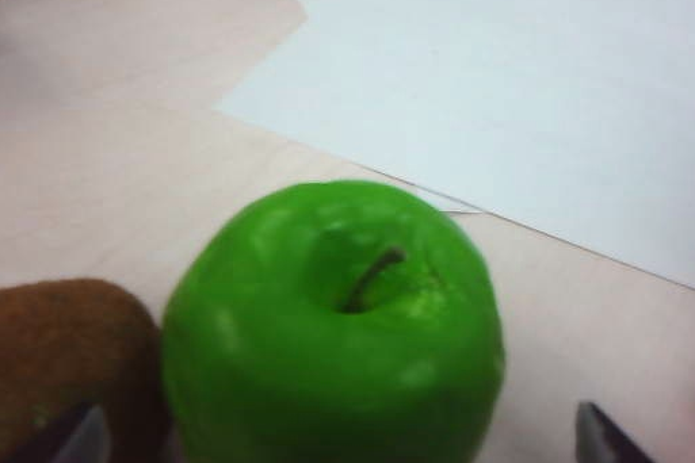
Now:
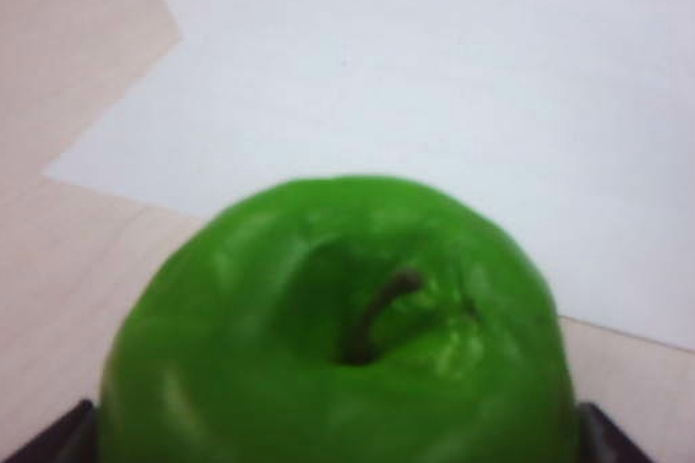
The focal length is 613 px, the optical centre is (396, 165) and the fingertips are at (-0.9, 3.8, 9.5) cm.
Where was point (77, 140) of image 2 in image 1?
[234, 87]
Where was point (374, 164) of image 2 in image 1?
[455, 132]
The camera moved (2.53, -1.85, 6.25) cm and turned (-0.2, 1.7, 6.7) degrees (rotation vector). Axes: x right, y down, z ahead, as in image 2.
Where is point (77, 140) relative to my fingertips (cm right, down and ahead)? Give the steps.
Same point in image 1: (234, 87)
Lens distortion: small
Without the rotation = (234, 87) rotated by (0.2, -1.7, -6.7) degrees = (206, 105)
Shift in x = 206 - 77 = 129 px
Pixels from centre = 206 - 396 = -190 px
Depth = (focal length * move right - pixels from centre * move ahead) / shift = (613 * 2.53 - (-190) * 6.25) / 129 = (1550.89 - (-1187.5)) / 129 = 2738.39 / 129 = 21.2 cm
Right of the camera = (x - centre x) * depth / focal length = (77 - 396) * 21.2 / 613 = -11.0 cm
Down from the camera = (y - centre y) * depth / focal length = (140 - 165) * 21.2 / 613 = -0.9 cm
Offset = (right, down, depth) - fingertips = (-11.0, -0.9, 21.2) - (-0.9, 3.8, 9.5) = (-10.1, -4.7, 11.7) cm
Between the fingers? no
